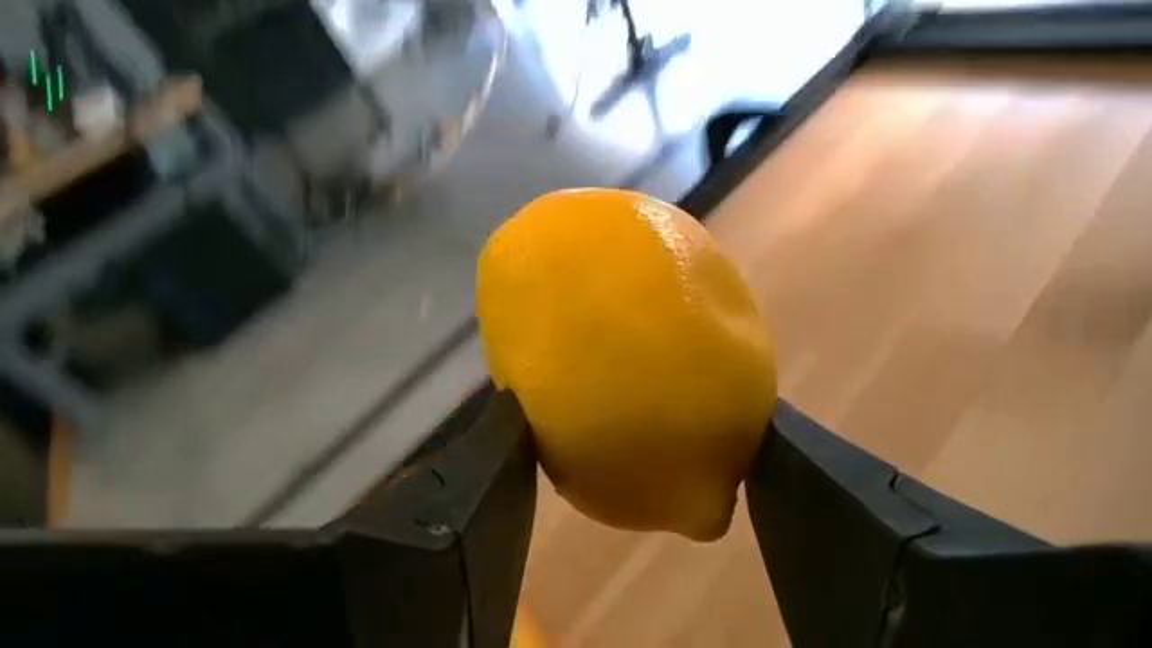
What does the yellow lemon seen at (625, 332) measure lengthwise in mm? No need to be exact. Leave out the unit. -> 65
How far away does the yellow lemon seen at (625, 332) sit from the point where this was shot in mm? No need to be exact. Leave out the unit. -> 90
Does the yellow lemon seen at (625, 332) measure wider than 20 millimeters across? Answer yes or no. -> Yes
